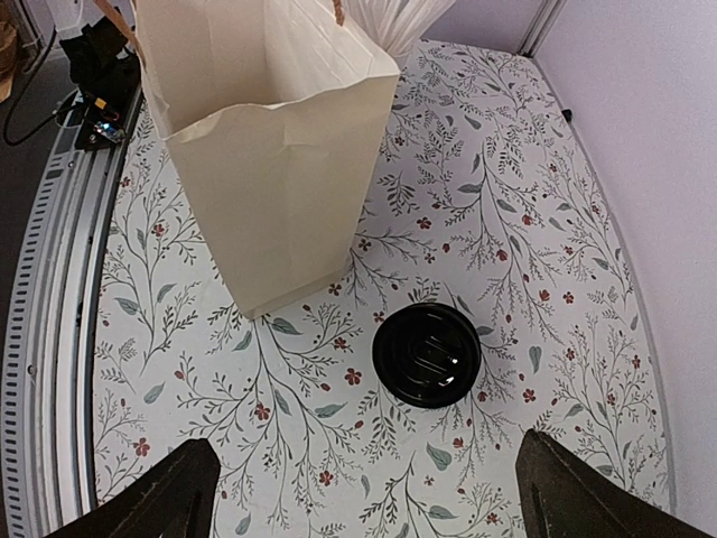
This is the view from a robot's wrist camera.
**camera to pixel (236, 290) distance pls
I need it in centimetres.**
29.0

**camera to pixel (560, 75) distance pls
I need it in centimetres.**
61.1

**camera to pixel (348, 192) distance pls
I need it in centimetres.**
23.8

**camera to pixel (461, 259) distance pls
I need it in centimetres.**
43.6

